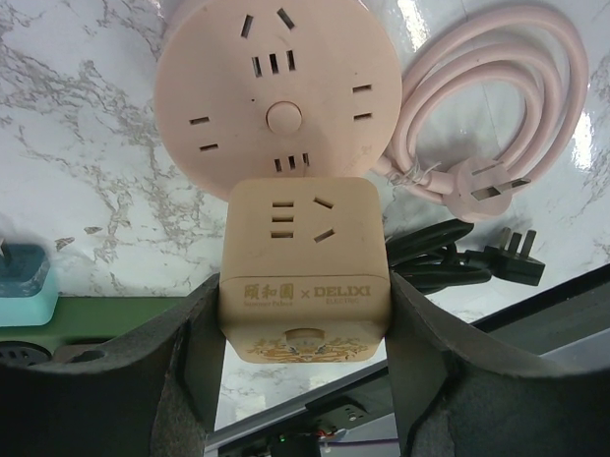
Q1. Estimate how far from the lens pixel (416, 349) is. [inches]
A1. 3.7 inches.

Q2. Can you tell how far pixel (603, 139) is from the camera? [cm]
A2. 23.5 centimeters.

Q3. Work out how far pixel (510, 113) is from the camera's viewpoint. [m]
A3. 0.209 meters.

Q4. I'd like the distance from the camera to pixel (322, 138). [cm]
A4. 16.7 centimeters.

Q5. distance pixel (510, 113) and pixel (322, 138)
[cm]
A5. 11.6 centimeters.

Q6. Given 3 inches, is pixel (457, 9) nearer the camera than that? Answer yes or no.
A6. No.

